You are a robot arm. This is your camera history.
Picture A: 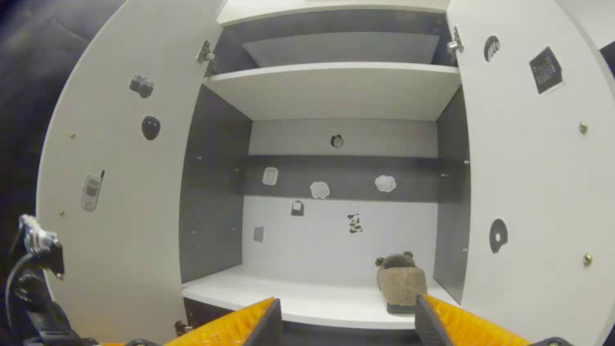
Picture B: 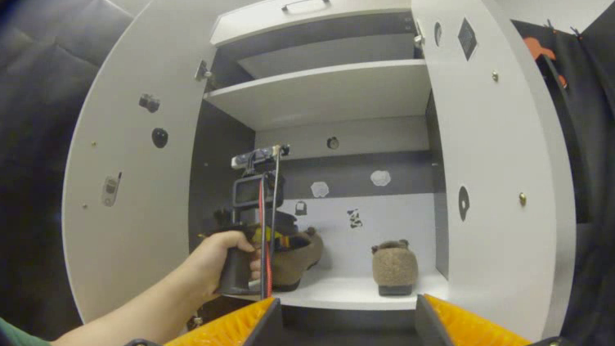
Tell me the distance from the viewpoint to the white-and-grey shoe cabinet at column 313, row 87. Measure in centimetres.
53.8 centimetres.
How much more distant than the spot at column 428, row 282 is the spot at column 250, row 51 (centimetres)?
21.1 centimetres.
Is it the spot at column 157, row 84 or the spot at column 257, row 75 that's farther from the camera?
The spot at column 257, row 75.
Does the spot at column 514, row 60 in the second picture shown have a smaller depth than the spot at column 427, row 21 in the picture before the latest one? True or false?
True.
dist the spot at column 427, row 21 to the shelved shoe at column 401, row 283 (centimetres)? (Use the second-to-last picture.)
56.4 centimetres.
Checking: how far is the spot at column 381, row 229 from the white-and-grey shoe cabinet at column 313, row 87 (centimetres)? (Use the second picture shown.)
41.4 centimetres.
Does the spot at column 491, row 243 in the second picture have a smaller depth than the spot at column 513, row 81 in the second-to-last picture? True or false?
True.
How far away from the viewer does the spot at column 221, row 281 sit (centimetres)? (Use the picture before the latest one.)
48.5 centimetres.
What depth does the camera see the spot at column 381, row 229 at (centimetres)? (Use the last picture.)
61.8 centimetres.
